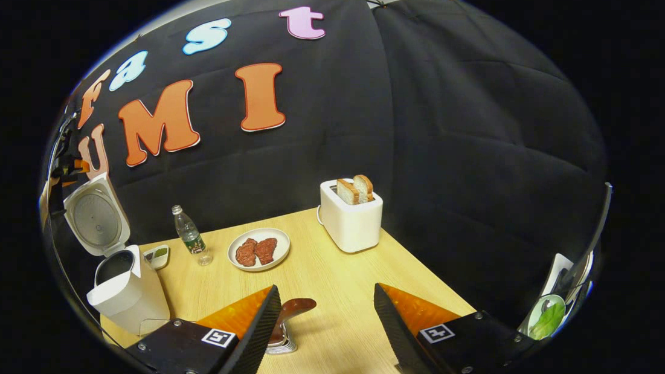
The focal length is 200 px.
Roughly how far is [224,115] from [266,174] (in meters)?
0.30

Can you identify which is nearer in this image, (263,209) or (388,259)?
(388,259)

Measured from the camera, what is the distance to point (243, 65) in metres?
0.50

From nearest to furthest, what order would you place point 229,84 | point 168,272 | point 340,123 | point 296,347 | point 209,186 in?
point 296,347 → point 168,272 → point 229,84 → point 209,186 → point 340,123

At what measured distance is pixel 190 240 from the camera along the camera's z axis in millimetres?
416

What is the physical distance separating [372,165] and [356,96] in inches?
13.47

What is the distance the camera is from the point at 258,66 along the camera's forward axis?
52.7 cm

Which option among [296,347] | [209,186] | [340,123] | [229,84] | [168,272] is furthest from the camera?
[340,123]

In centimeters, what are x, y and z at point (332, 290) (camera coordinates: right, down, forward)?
(0.3, 26.1, 37.5)

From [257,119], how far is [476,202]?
0.82 metres

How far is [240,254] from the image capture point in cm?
49.4

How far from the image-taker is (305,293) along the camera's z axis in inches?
14.51

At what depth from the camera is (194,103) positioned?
0.48 meters

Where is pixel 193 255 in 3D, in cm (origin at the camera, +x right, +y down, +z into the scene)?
(-41.9, 22.6, 43.4)

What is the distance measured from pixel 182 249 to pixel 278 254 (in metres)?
0.41

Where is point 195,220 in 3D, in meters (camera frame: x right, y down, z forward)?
(-0.555, 0.143, 0.626)

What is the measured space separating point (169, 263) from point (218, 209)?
31.6 cm

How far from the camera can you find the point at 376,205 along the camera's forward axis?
452 millimetres

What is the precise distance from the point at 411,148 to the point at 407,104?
0.21 m

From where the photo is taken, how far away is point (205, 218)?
643 millimetres

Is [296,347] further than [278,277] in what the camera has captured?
No

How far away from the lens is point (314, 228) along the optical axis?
639 millimetres

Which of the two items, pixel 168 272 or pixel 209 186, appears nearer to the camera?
pixel 168 272
